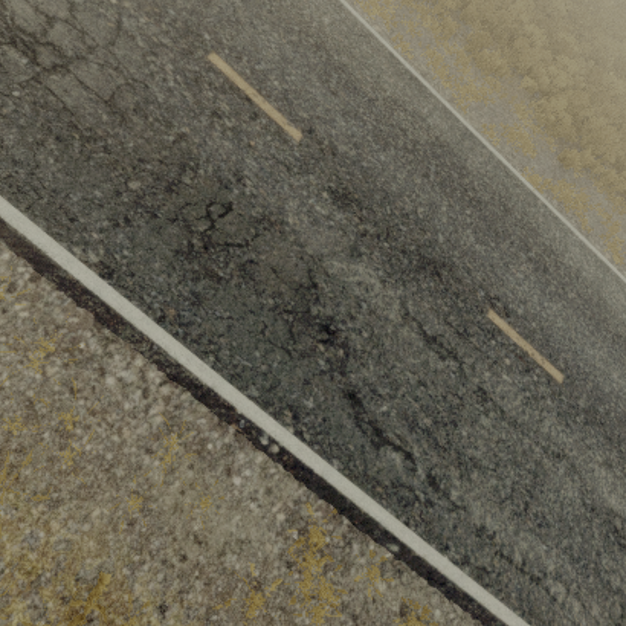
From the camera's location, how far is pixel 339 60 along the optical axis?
26.4 feet

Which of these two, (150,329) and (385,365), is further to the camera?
(385,365)

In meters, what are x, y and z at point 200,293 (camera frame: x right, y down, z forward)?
(-1.34, -0.24, 5.66)

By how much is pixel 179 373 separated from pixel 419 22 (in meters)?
9.21

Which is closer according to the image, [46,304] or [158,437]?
[46,304]

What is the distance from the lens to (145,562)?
491 cm

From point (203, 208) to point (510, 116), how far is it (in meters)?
8.26

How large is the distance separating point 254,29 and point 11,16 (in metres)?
3.47

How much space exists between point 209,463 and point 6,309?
2.68m

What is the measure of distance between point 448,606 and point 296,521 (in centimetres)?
232

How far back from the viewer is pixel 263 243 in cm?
625

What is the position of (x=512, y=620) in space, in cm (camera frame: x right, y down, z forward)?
(245, 381, 699)

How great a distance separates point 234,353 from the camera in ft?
18.8

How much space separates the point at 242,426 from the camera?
5.68 meters

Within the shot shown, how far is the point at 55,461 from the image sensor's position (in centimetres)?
466

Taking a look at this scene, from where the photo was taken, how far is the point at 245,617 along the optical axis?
5.32 metres

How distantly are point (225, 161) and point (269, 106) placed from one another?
52.1 inches

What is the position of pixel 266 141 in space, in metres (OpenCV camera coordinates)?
(-0.67, -2.46, 6.67)

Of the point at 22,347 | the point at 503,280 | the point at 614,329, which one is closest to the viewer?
the point at 22,347

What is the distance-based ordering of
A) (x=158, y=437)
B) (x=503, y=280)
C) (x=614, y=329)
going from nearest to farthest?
(x=158, y=437)
(x=503, y=280)
(x=614, y=329)

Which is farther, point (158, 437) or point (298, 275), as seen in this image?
point (298, 275)

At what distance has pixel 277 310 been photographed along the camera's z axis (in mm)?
6145

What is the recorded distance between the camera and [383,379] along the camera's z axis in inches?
267
